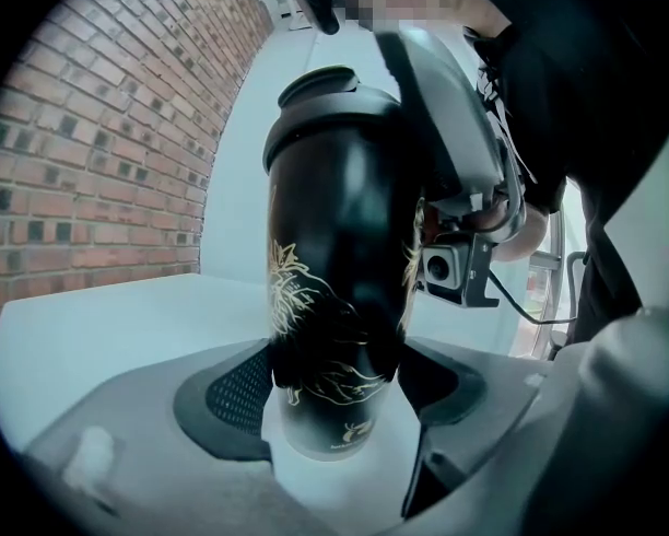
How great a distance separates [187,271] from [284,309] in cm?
73.3

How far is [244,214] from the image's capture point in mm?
571

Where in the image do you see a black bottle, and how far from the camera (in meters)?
(336,278), 0.067 meters

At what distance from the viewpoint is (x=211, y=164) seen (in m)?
0.544

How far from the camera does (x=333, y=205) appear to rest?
0.063 meters

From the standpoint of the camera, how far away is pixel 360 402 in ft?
0.260

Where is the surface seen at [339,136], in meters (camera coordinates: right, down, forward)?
(0.002, -0.055, 0.057)

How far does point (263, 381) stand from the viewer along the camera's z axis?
0.093 metres

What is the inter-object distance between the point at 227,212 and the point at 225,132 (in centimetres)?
40.1

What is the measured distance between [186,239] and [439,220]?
0.775 m

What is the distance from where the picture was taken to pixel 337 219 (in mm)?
63

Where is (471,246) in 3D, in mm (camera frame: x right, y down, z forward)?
(86, -13, 86)

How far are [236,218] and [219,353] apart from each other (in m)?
0.638

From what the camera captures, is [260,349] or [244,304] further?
[244,304]

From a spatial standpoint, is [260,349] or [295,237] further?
[260,349]

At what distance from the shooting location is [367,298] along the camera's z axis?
69 millimetres

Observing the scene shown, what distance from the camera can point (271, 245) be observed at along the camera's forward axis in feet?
0.254

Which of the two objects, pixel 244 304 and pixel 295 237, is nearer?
pixel 295 237
